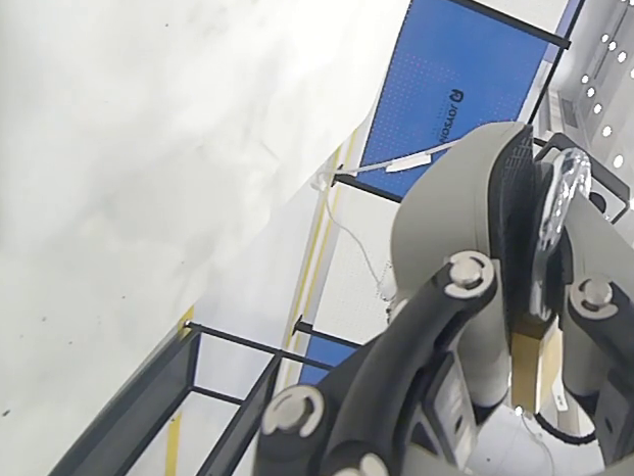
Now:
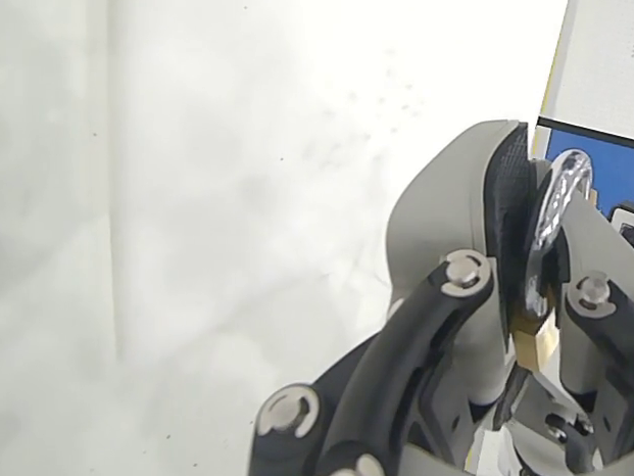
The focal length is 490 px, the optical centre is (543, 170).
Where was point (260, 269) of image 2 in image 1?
[140, 143]
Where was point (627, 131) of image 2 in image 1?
[494, 1]
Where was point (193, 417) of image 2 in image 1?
[70, 297]
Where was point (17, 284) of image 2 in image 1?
out of view
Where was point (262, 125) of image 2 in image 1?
out of view
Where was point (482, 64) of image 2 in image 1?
out of view
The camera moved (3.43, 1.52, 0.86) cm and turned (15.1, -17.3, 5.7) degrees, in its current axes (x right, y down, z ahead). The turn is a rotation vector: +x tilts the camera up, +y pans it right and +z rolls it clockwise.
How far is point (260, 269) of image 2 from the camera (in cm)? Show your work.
Same point in image 1: (140, 143)
Lens distortion: too large to triangulate
Depth by eye: about 24.4 cm
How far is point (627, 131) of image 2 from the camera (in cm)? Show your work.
Same point in image 1: (494, 1)
Lens distortion: small
Corrected for the turn = (494, 1) rotated by (-15.1, 17.3, -5.7) degrees = (633, 134)
Disparity in x = 633 - 627 = 6 px, too small to triangulate
Depth by eye: about 322.3 cm
